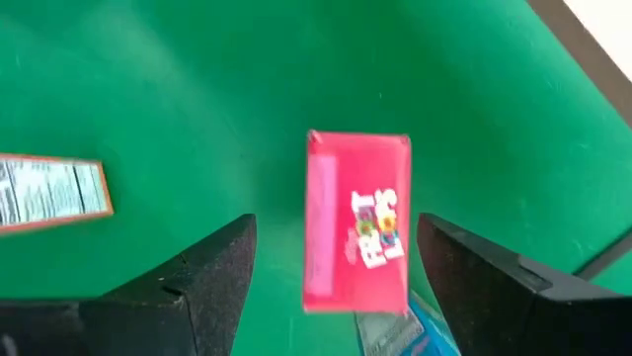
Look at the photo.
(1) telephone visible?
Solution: nope
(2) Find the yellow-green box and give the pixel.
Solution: I can't spot any yellow-green box.
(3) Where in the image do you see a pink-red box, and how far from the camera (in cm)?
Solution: (356,222), 12.5cm
